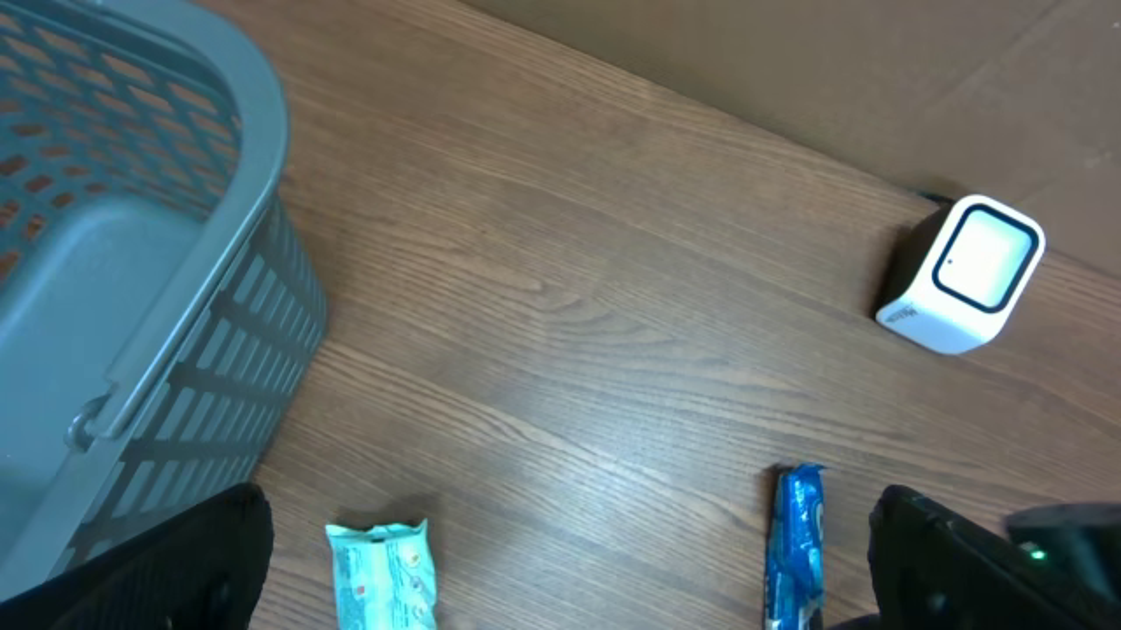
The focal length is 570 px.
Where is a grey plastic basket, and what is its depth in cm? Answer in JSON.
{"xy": [165, 305], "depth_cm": 21.4}
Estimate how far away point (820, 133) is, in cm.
58.9
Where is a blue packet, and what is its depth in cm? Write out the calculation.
Location: (796, 545)
Opposite edges: (768, 546), (822, 546)
Apparent span = 822 − 768 = 54 px
True span ≈ 4.2 cm
Distance = focal length × true span ÷ apparent span = 570 × 4.2 ÷ 54 = 44.3 cm
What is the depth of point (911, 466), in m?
0.52
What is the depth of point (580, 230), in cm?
54.1
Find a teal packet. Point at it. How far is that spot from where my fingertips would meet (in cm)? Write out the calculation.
Where the fingertips would meet: pixel (559, 518), depth ≈ 9.5 cm
Teal packet: pixel (382, 557), depth ≈ 41.1 cm
Ahead = object depth − fingertip depth = 41.1 − 9.5 = 31.6 cm
Right of the fingertips ≈ -13.1 cm
Down from the fingertips ≈ 14.1 cm
Straight-line distance = √(ahead² + right² + down²) = √(31.6² + (-13.1)² + 14.1²) = 37.0 cm
